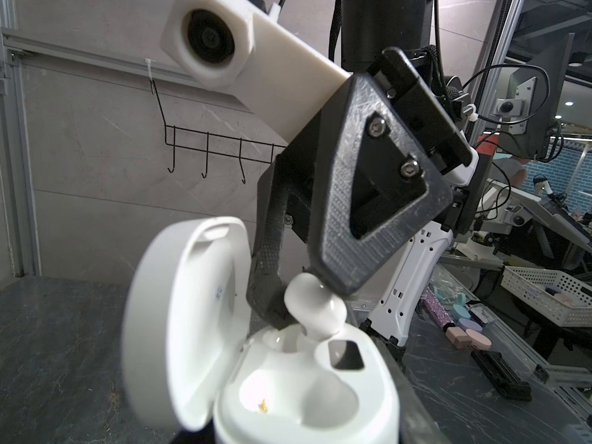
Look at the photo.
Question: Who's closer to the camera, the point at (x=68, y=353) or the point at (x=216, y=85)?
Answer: The point at (x=216, y=85) is closer to the camera.

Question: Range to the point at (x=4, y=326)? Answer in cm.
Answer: Roughly 52.4 cm.

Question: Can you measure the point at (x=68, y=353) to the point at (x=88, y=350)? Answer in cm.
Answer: Straight line: 2.6 cm.

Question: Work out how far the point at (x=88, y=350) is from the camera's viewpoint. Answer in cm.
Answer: That's 50.7 cm.

